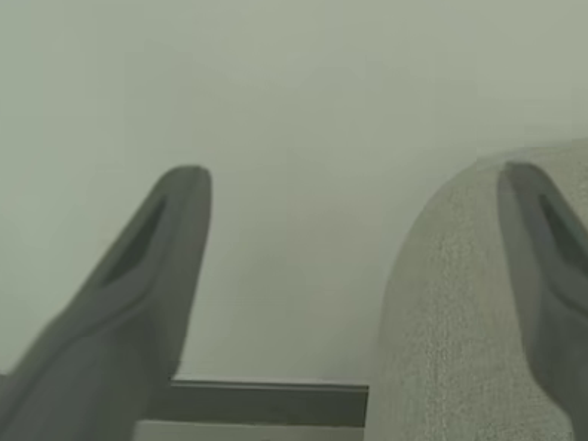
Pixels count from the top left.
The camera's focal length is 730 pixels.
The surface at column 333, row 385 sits 66.4 cm from the camera.
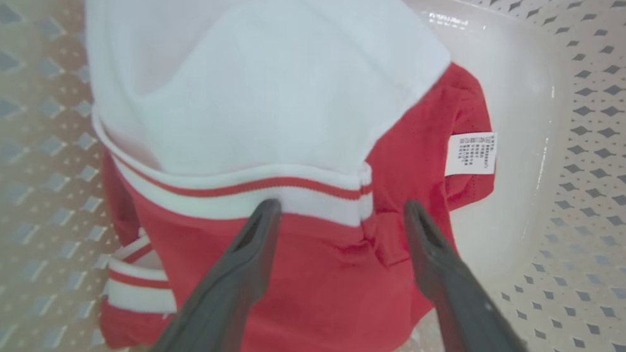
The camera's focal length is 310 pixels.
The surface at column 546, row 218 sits 18.8 cm from the camera.
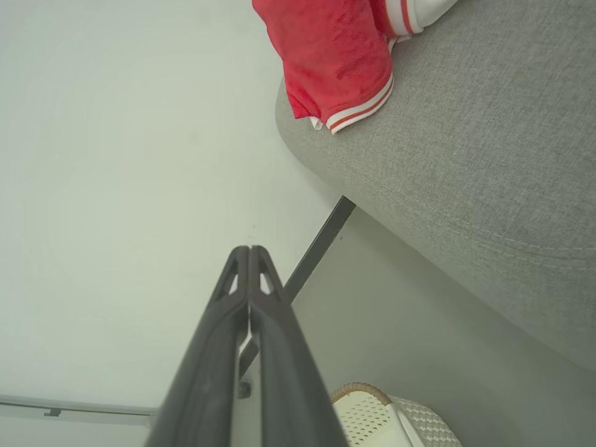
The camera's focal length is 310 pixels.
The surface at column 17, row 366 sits 64.7 cm from the camera.
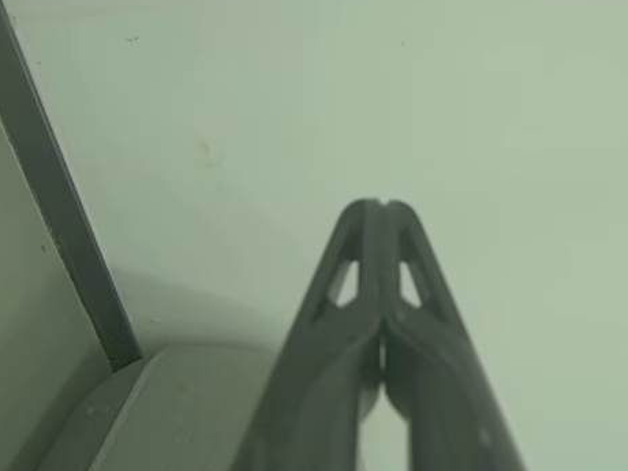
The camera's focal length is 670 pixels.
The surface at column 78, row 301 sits 85.9 cm from the camera.
